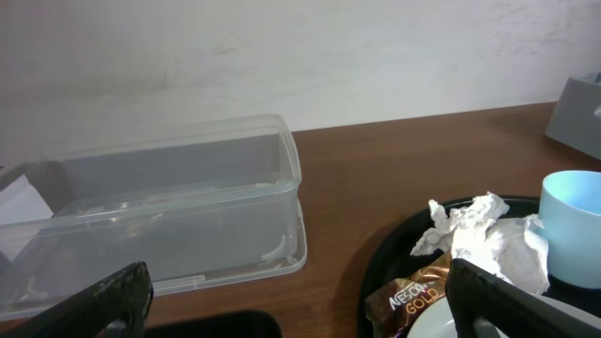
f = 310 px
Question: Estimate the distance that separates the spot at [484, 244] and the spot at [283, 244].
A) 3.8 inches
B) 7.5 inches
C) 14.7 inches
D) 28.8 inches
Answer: B

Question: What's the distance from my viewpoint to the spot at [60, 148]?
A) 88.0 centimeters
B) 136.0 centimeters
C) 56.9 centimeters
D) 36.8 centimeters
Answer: C

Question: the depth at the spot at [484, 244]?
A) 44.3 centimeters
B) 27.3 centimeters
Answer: B

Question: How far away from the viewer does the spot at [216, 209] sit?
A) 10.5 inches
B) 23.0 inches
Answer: A

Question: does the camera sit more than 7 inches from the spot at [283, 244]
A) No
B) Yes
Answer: B

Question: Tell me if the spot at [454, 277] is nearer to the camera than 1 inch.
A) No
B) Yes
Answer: A

